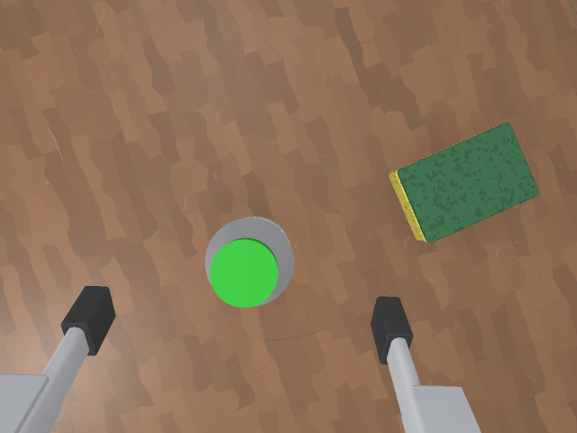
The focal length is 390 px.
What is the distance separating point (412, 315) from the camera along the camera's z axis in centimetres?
30.3

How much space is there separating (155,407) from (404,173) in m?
0.255

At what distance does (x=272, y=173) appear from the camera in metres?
0.298

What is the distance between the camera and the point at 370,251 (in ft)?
0.987

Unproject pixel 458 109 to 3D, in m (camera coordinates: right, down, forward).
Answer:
(0.132, -0.083, 0.302)

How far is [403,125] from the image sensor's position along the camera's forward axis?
11.85 inches

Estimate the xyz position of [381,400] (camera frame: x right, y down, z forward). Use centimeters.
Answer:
(7.3, 14.4, 30.2)

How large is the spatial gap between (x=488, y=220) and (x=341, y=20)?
193 millimetres

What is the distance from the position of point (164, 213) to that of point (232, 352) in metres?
0.118

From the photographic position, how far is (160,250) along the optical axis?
295 millimetres

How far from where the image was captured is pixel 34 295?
0.292 meters

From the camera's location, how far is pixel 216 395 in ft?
0.977

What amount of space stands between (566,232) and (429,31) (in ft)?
0.627

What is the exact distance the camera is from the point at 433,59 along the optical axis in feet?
0.988
